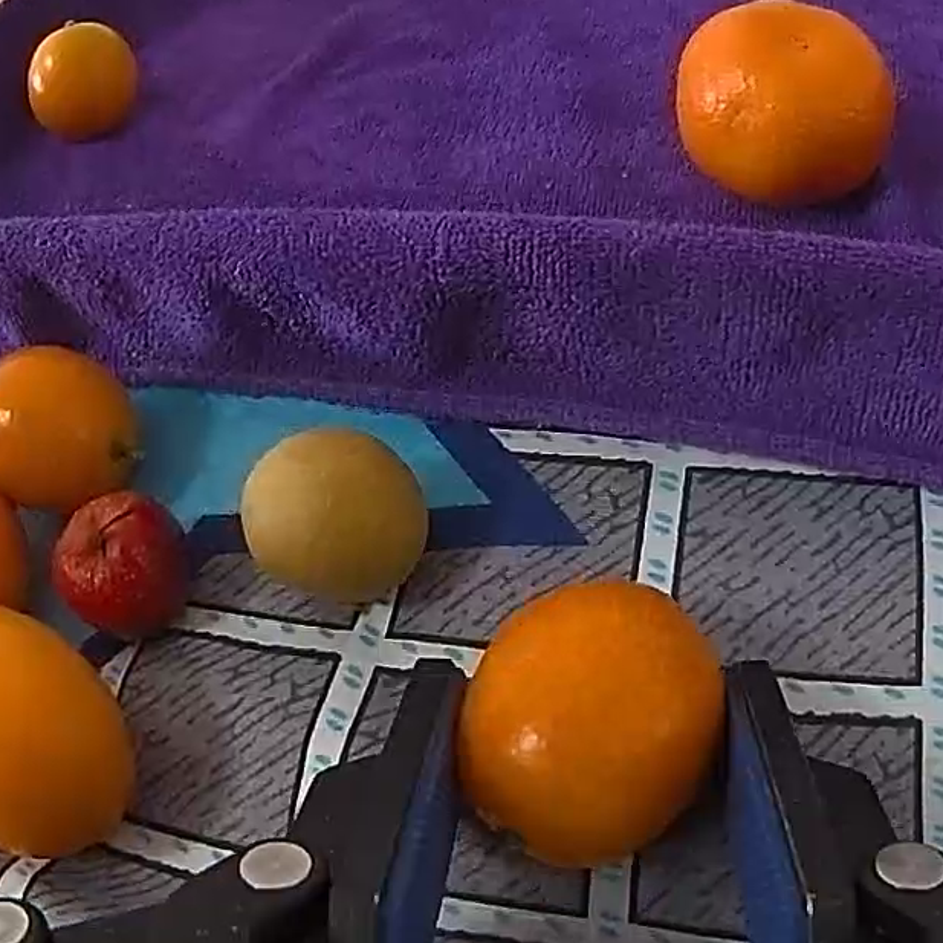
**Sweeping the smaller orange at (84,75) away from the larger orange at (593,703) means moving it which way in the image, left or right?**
left

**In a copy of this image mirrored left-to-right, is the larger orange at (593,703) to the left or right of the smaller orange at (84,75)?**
left

